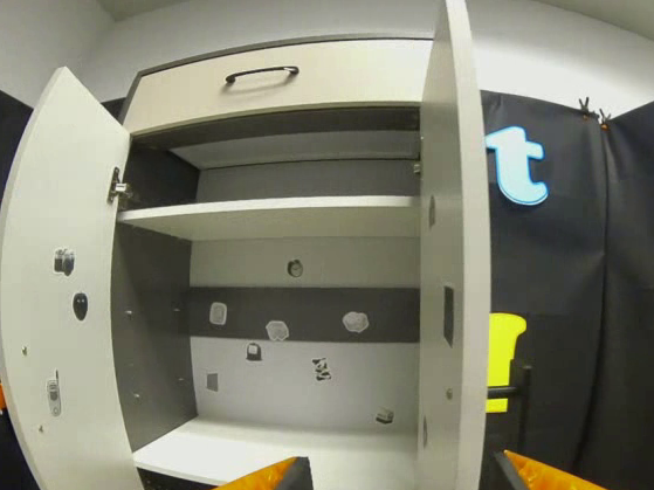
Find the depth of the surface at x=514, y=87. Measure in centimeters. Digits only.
104.2
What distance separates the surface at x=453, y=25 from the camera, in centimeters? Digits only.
21.4
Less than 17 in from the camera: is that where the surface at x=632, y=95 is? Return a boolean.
false
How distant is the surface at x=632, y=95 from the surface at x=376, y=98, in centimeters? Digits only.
131.8
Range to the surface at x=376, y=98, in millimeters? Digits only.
462
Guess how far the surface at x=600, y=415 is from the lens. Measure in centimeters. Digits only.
77.4
